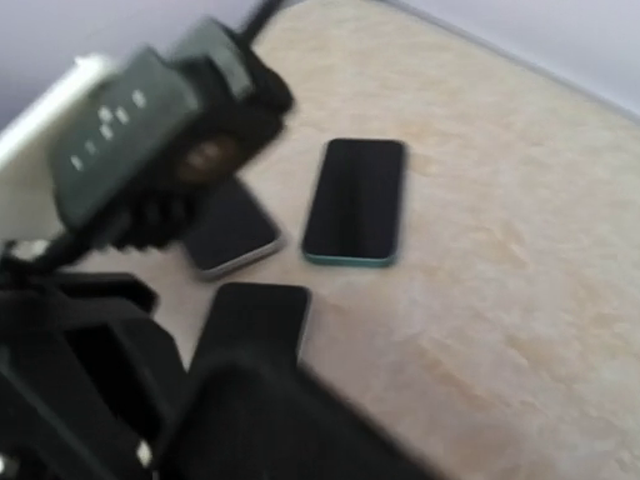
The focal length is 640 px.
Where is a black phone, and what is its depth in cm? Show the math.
Position in the image: (261, 313)
Edges: (205, 323), (305, 323)
Size in the image = 305 - 205 = 100 px
Physical size ≈ 6.9 cm
Distance = focal length · physical size / size in the image = 640 · 6.9 / 100 = 44.2 cm
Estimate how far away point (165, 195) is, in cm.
13.8
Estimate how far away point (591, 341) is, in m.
0.407
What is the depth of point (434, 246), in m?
0.468
